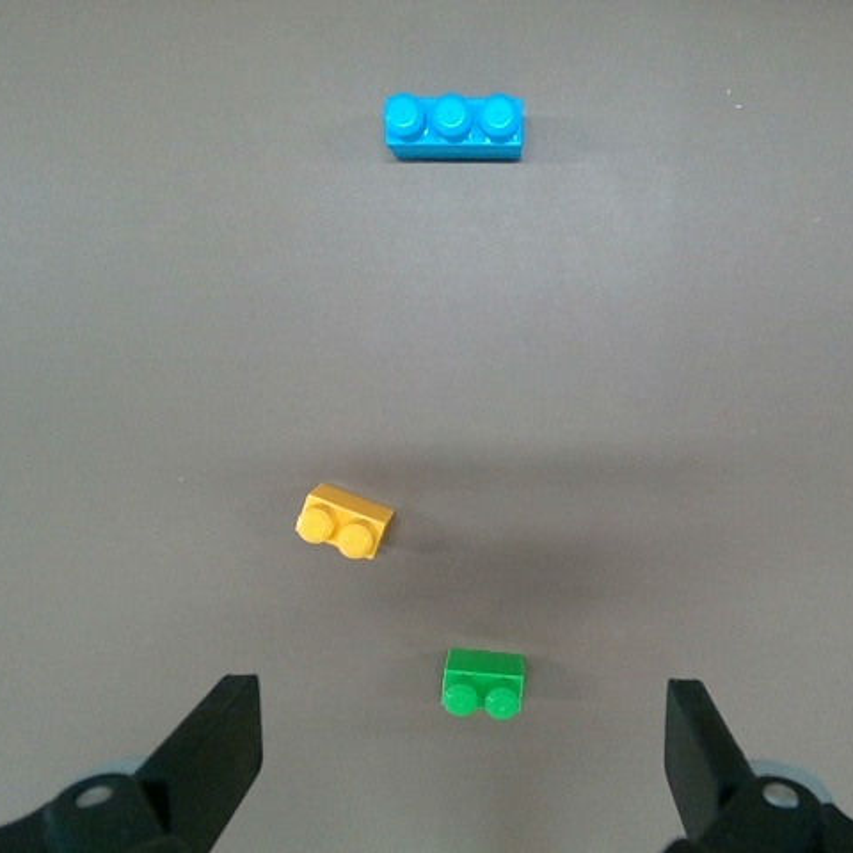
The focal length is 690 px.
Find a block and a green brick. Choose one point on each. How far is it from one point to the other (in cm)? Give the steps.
Block: pixel (446, 125), depth ≈ 45.8 cm
Green brick: pixel (482, 679), depth ≈ 53.3 cm
Gap across the image ≈ 39.7 cm
Depth gap = 53.3 − 45.8 = 7.5 cm
Total distance = √(gap across the image² + depth gap²) = √(39.7² + 7.5²) = 40.4 cm
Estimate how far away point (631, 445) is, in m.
0.54
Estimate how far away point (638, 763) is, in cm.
59.1
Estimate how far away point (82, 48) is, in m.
0.49
